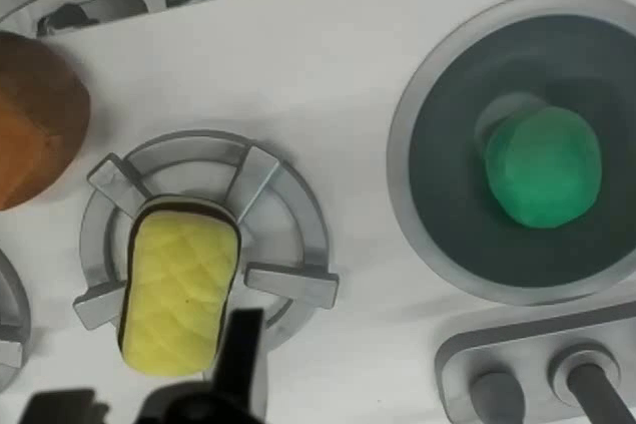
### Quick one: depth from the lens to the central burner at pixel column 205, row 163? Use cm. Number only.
37.1

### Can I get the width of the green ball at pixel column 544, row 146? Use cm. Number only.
5.7

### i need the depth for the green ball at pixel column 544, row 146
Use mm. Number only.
363

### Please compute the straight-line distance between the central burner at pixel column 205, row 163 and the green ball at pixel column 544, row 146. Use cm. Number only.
16.9

